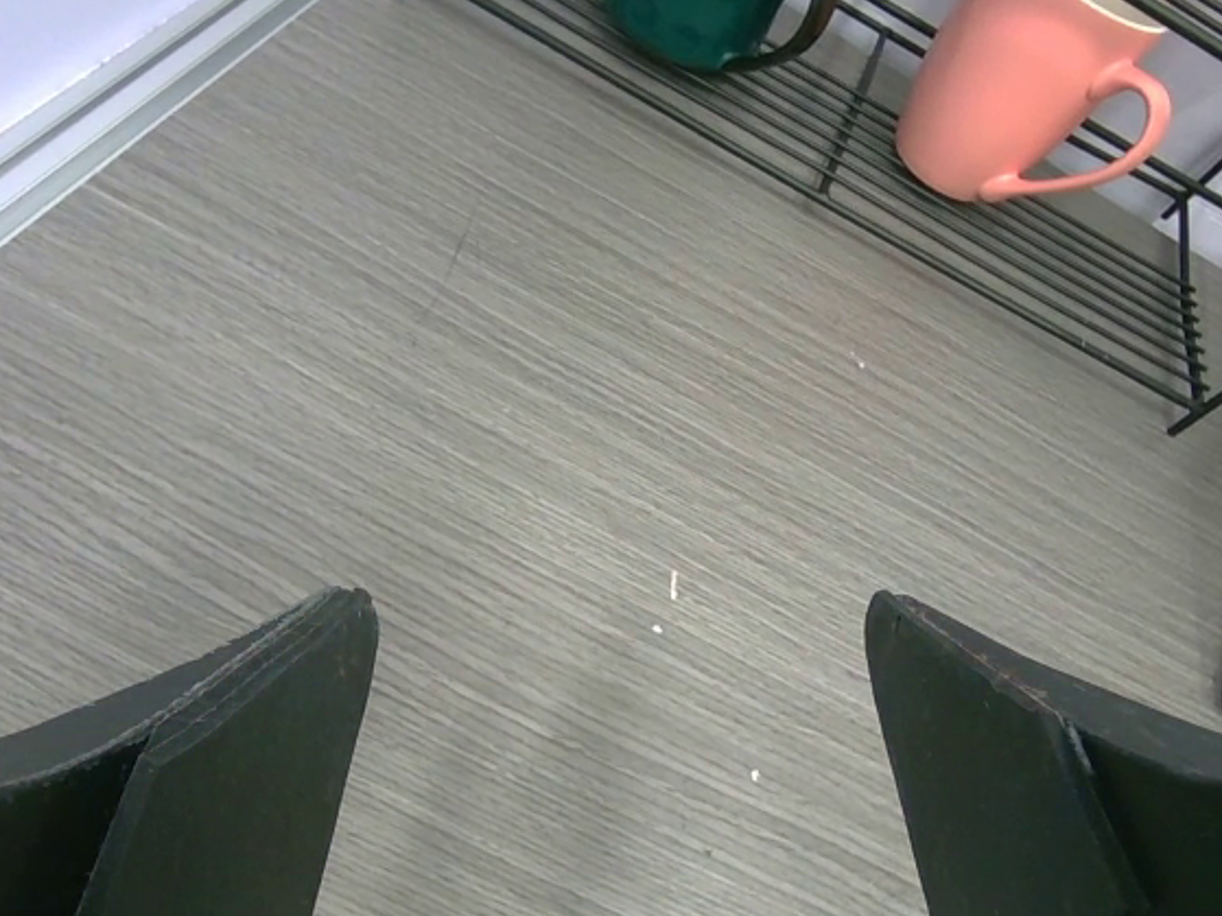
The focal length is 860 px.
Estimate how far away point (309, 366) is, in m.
0.283
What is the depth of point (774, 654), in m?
0.289
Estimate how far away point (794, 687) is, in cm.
28.6
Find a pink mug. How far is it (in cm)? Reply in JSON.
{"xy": [1021, 60], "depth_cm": 34.8}
